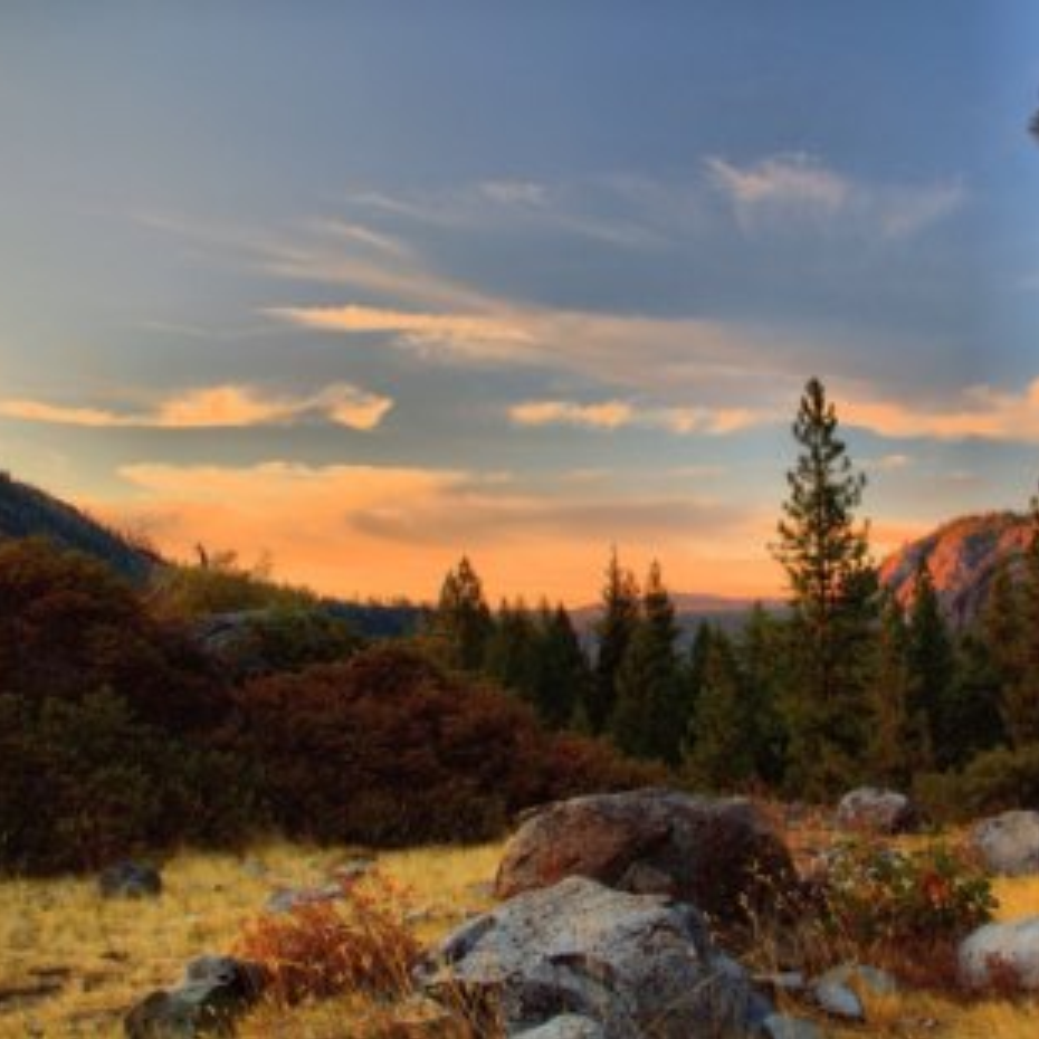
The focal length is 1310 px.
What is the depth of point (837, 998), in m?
7.496
